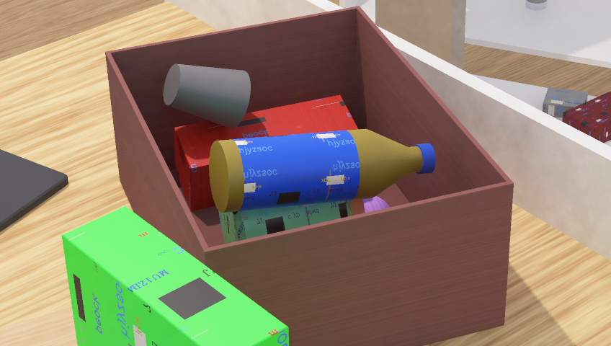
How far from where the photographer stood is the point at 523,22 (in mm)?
2766

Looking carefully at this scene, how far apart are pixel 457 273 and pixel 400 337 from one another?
0.280 ft

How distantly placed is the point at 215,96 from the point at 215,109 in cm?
1.4

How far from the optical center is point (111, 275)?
103.1 centimetres

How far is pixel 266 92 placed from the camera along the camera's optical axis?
5.429ft

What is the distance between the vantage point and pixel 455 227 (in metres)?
1.328

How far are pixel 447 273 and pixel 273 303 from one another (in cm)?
17.5

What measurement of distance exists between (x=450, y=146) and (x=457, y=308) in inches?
6.71

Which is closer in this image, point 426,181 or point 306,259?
point 306,259

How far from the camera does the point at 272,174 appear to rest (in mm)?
1338

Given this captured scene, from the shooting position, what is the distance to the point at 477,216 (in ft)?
4.363

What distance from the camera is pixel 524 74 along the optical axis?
309.4 centimetres

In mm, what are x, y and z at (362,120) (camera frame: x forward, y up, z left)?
(1698, 63, -69)

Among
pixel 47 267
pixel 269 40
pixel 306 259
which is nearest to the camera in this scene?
pixel 306 259

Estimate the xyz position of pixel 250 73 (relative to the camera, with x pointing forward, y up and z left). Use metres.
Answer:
(1.634, 0.114, 0.064)

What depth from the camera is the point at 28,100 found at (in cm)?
182.3
